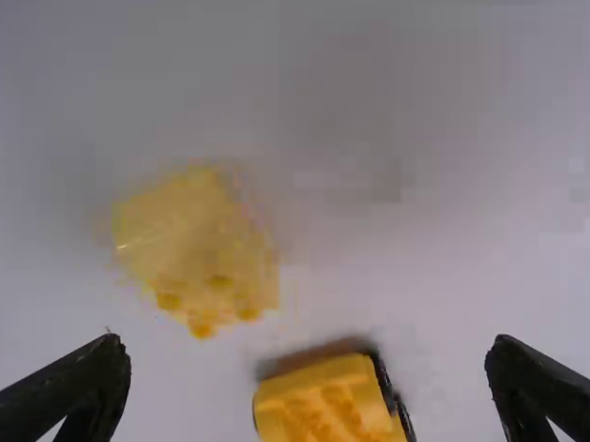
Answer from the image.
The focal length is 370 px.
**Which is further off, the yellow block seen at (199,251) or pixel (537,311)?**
Pixel (537,311).

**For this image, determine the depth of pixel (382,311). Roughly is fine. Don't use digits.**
One hundred fifty-seven millimetres.

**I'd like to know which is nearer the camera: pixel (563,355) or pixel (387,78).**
Pixel (387,78).

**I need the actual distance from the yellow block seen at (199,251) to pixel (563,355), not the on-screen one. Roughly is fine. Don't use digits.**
Two hundred seven millimetres.

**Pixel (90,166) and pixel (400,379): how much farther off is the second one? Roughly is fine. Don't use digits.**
Ninety-two millimetres.

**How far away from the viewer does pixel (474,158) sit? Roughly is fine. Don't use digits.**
One hundred thirteen millimetres.

